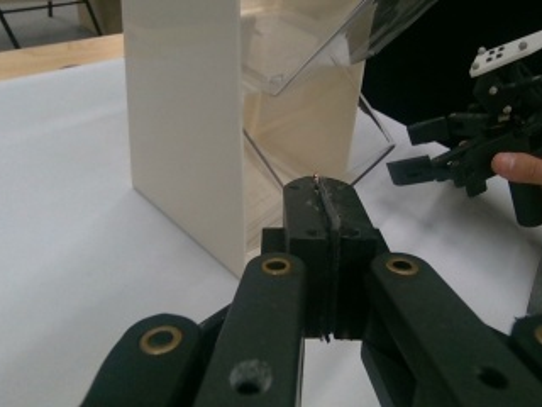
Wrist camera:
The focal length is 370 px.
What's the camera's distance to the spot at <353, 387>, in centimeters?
21.9 centimeters
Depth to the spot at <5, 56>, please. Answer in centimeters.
43.6 centimeters
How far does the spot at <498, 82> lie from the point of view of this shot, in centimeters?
27.6 centimeters
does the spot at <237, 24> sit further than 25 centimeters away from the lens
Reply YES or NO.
NO
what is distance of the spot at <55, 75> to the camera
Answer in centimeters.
40.2 centimeters
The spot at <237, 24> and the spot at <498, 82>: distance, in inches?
8.7 inches
